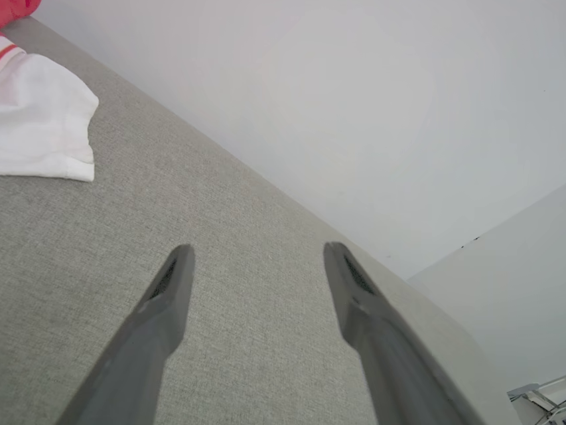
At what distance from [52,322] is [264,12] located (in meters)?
0.470

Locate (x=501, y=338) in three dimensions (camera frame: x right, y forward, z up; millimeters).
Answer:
(778, 1202, -450)

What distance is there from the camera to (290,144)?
60.2 cm

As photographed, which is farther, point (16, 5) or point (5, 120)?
point (16, 5)

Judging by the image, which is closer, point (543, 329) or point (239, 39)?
point (239, 39)

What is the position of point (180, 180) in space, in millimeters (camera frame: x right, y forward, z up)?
(-93, 289, 29)

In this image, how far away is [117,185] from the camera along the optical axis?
0.238 m

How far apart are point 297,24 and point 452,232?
580 millimetres

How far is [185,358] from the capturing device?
19.3cm

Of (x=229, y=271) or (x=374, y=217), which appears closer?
(x=229, y=271)

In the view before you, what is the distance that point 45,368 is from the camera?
14.6 cm

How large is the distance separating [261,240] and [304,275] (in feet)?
0.177

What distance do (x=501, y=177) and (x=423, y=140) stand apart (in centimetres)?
21.1

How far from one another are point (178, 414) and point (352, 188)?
1.852 ft

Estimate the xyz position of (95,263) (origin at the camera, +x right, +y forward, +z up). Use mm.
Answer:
(-114, 191, -32)

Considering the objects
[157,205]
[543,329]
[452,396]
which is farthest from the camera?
[543,329]

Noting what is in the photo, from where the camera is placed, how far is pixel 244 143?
23.32 inches

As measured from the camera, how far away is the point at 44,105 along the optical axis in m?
0.213

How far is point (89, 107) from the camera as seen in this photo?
25.0 cm

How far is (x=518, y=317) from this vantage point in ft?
3.689

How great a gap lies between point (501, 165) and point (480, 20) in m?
0.297

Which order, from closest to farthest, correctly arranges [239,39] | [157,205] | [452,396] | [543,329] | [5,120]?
[452,396] → [5,120] → [157,205] → [239,39] → [543,329]

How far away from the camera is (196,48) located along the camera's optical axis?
484mm
